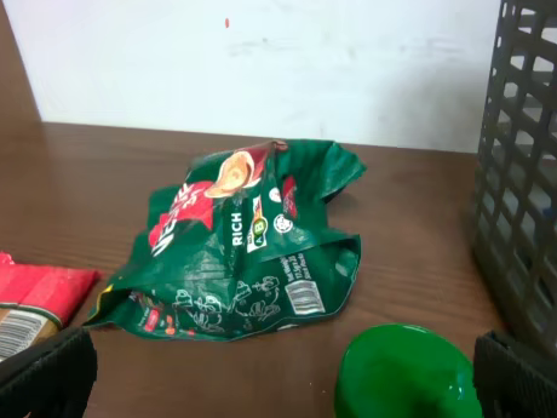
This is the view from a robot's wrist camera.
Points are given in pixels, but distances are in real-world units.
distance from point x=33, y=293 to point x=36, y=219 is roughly 0.17m
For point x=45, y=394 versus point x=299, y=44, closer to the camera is point x=45, y=394.
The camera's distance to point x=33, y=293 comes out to 0.30m.
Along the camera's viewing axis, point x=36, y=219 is 0.44m out.
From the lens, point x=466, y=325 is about 0.31m away.
